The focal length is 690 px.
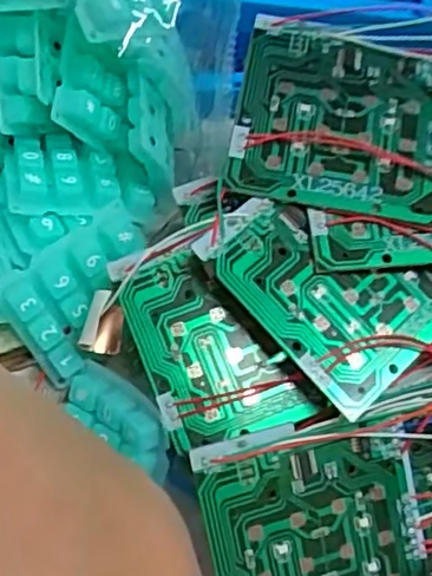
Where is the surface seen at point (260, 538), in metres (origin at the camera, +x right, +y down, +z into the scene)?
(0.014, 0.078, 0.216)

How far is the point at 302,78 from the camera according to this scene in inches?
9.86

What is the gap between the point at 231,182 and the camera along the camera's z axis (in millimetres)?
233

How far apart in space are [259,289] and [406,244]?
5.2cm

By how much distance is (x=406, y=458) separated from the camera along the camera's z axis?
233mm

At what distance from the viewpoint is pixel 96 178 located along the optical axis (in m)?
0.273

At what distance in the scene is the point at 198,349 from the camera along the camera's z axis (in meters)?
0.235

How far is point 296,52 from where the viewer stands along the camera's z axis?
0.837 feet

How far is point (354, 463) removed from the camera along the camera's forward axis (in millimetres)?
226

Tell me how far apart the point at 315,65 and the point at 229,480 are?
0.486 feet

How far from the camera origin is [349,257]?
0.231 metres

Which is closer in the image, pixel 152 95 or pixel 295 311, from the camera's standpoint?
pixel 295 311

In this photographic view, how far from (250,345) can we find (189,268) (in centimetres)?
3.4

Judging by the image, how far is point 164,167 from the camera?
0.270 metres

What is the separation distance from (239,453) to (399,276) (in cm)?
8.0

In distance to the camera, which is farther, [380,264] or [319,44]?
[319,44]

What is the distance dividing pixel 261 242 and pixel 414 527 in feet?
0.351

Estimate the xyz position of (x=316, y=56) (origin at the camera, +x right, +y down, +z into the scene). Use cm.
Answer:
(3.6, -8.4, 25.4)

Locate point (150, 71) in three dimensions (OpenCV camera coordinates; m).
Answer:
(-0.025, -0.081, 0.259)

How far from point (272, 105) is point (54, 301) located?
0.104 m

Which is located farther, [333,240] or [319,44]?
[319,44]
